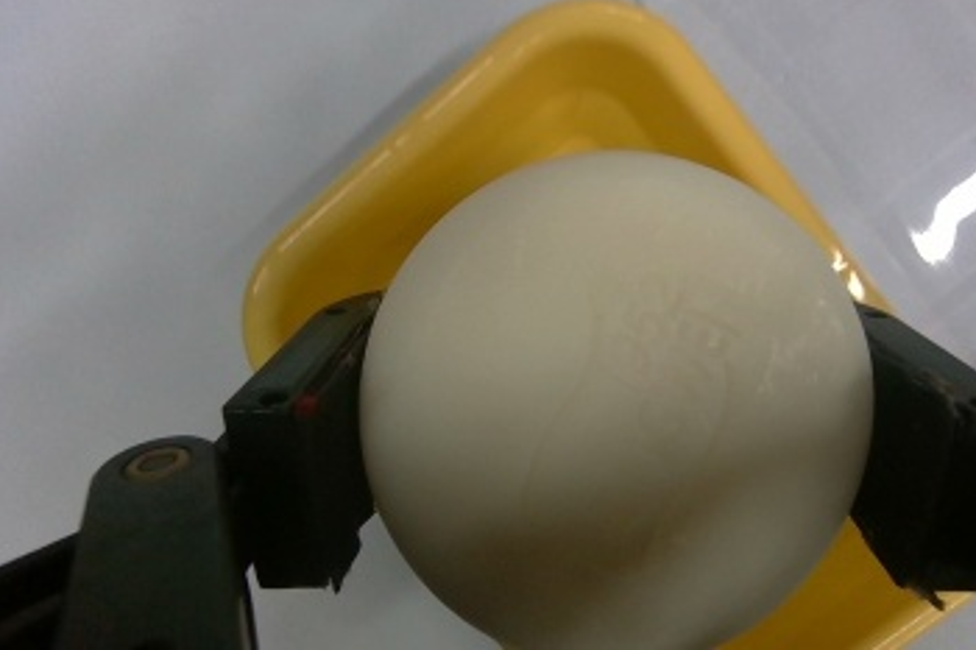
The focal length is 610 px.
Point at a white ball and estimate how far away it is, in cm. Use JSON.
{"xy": [617, 389], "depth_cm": 6.9}
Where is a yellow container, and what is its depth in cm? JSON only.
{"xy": [586, 82], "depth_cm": 11.9}
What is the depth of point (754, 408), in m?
0.07
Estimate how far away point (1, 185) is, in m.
0.14
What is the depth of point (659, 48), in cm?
10.0
